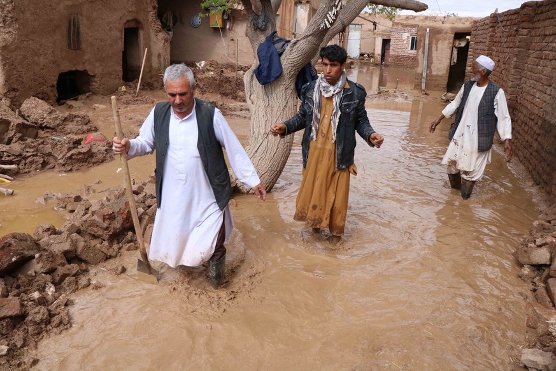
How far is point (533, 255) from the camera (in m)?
4.164
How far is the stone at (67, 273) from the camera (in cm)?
370.1
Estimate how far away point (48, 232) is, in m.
4.230
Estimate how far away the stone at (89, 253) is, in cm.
401.6
